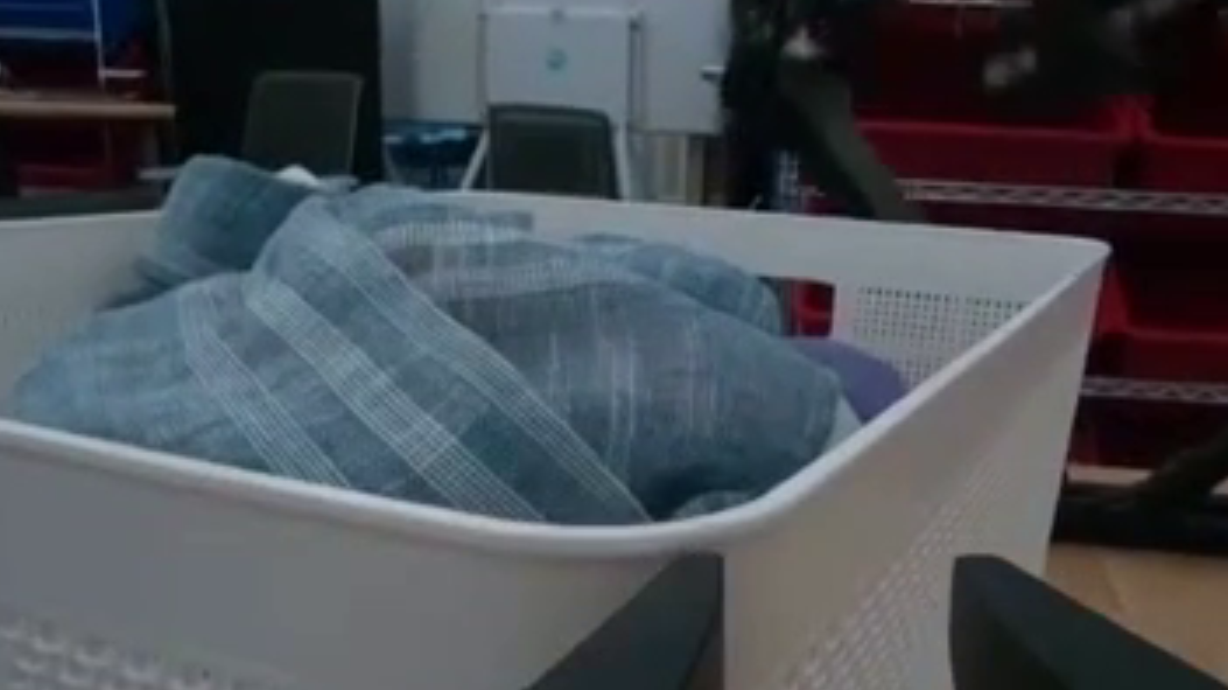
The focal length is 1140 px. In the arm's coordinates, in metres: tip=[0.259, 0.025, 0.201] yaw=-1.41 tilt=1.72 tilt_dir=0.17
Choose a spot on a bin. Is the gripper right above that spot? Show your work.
Bin: at (323, 614)
Going straight down, the gripper lands: below the image
Gap right in the image: about -0.059 m
Gap up in the image: about 0.021 m
Image right, in the arm's axes = (cos(yaw), sin(yaw)) = (cos(-1.41), sin(-1.41)) = (0.160, -0.987)
Image up, in the arm's axes = (-sin(yaw), cos(yaw)) = (0.987, 0.160)
Move = gap right * image right + gap up * image up = -0.059 * (0.160, -0.987) + 0.021 * (0.987, 0.160) = (0.011, 0.062) m
Goal = tip + move = (0.259, 0.025) + (0.011, 0.062) = (0.270, 0.087) m
Distance to move = sqrt(0.011^2 + 0.062^2) = 0.063 m
Lined up (within 0.02 m)? 0.063 >= 0.02, so no
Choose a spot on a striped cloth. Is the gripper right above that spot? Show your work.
Striped cloth: at (428, 348)
Going straight down, the gripper lands: below the image
Gap right in the image: about -0.077 m
Gap up in the image: about 0.126 m
Image right, in the arm's axes = (cos(yaw), sin(yaw)) = (cos(-1.41), sin(-1.41)) = (0.160, -0.987)
Image up, in the arm's axes = (-sin(yaw), cos(yaw)) = (0.987, 0.160)
Move = gap right * image right + gap up * image up = -0.077 * (0.160, -0.987) + 0.126 * (0.987, 0.160) = (0.112, 0.096) m
Goal = tip + move = (0.259, 0.025) + (0.112, 0.096) = (0.371, 0.121) m
Distance to move = sqrt(0.112^2 + 0.096^2) = 0.148 m
Lined up (within 0.02 m)? 0.148 >= 0.02, so no
